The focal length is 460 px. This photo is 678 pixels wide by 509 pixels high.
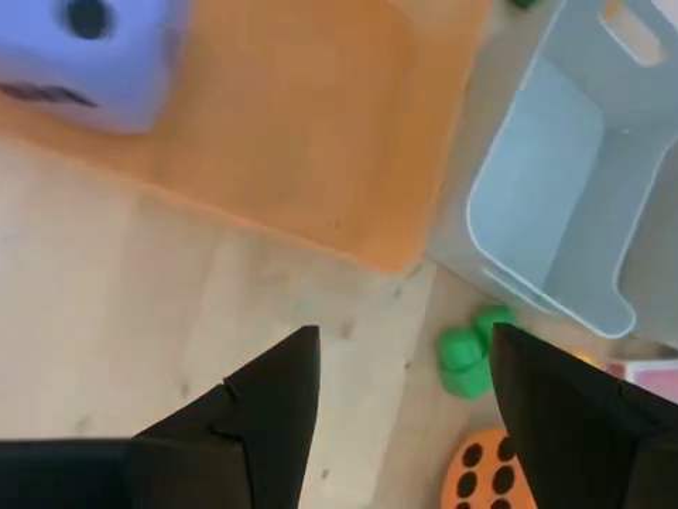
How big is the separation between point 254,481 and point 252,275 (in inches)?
8.19

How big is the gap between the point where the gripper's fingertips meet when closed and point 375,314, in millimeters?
185

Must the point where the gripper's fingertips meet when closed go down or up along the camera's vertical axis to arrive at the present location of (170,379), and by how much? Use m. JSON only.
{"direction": "down", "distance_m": 0.048}

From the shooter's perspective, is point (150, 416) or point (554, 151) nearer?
point (150, 416)

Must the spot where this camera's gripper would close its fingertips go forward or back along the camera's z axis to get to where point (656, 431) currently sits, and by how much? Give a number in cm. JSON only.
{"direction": "back", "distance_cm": 5.3}

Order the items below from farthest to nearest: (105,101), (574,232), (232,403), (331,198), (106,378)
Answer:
(574,232) > (331,198) > (106,378) > (105,101) > (232,403)

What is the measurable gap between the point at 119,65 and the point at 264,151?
0.098 metres

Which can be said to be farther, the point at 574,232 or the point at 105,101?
the point at 574,232

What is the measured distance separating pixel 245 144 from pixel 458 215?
0.418 ft

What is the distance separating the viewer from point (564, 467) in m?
0.071

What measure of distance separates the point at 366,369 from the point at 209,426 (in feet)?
0.778

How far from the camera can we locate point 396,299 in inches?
11.74

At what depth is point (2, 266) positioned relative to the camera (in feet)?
0.745

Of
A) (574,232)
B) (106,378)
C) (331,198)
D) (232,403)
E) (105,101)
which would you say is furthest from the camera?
(574,232)

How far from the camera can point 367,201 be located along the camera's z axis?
0.956 ft

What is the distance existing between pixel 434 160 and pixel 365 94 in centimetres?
7.7

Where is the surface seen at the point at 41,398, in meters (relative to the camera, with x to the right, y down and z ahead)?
(-0.148, 0.071, 0.232)

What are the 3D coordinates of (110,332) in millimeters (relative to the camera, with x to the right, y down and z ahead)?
(-118, 41, 242)

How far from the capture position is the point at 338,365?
285 mm

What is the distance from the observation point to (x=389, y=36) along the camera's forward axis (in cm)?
29.6

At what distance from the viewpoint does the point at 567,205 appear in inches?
13.57

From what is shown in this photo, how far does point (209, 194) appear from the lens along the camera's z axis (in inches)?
10.20

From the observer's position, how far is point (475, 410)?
319 millimetres

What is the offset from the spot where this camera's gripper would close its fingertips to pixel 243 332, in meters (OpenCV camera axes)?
(-0.070, 0.025, 0.157)

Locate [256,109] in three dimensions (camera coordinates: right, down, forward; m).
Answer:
(-0.047, -0.084, 0.268)

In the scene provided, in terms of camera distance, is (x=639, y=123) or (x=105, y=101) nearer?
(x=105, y=101)

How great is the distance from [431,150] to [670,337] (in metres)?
0.234
